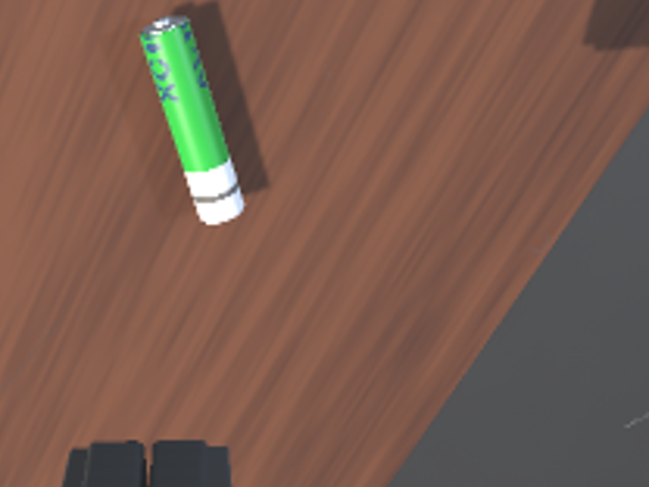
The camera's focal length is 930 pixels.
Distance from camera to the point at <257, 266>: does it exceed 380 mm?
No

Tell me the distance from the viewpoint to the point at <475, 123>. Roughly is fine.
About 222 mm

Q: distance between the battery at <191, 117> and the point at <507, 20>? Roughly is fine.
About 73 mm

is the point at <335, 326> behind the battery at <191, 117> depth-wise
Yes

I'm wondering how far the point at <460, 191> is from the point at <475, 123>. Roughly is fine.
About 17 mm

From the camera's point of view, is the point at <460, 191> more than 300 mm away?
No

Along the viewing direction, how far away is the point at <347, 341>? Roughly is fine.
About 240 mm

